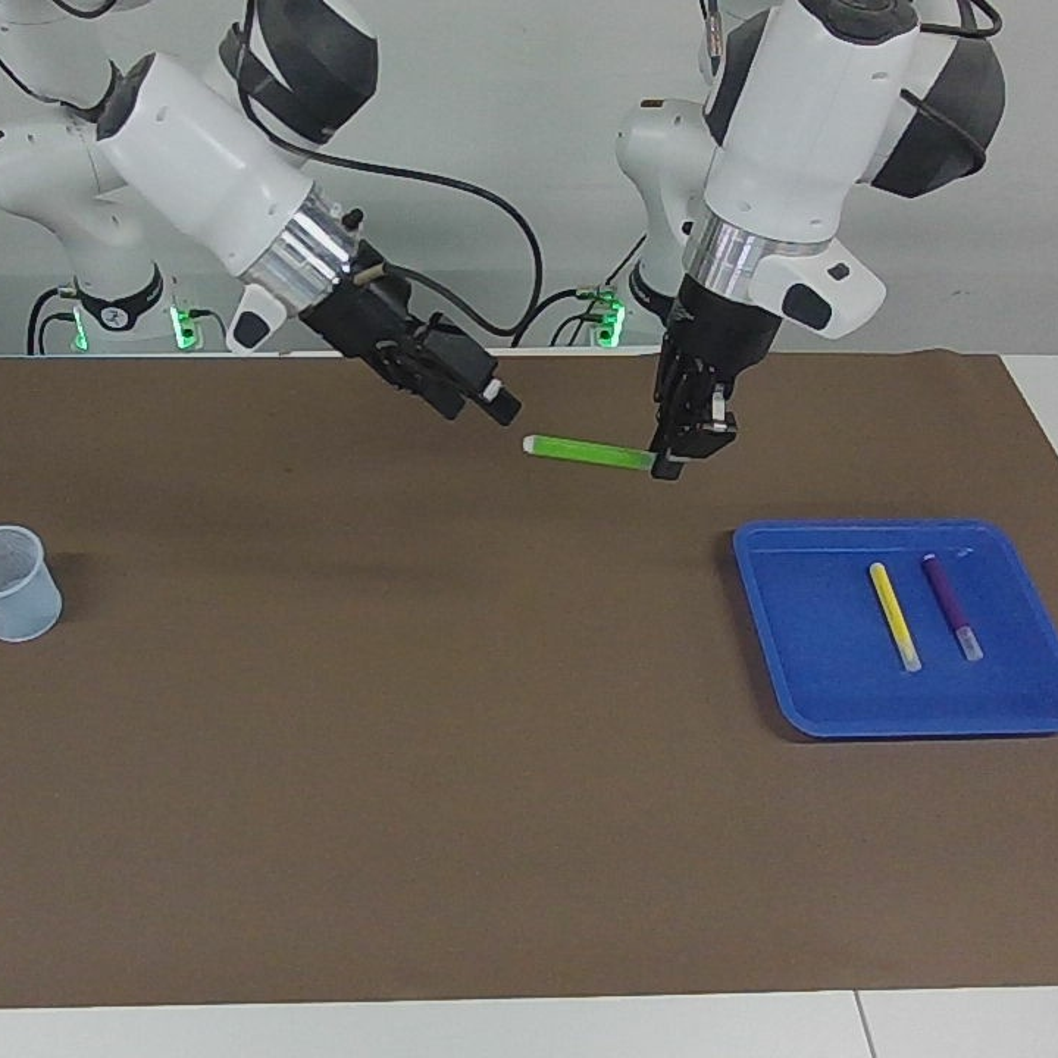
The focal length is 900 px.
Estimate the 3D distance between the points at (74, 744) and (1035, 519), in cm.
114.6
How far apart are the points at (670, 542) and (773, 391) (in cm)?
30.1
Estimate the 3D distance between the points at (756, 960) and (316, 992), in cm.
39.1
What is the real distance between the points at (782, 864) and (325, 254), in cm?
69.4
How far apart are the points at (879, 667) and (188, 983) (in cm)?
76.7
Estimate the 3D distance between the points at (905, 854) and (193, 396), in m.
0.96
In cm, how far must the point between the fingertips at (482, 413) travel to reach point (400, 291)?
13.0
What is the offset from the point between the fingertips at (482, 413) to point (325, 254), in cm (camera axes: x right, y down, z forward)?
-11.7, -9.3, -11.3
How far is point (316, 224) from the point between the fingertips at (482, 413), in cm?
20.4
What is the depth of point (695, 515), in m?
1.09
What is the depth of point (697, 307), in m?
0.62
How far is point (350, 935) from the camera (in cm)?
81.4
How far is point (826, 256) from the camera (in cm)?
58.0
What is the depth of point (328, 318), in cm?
63.9
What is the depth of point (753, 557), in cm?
103.7
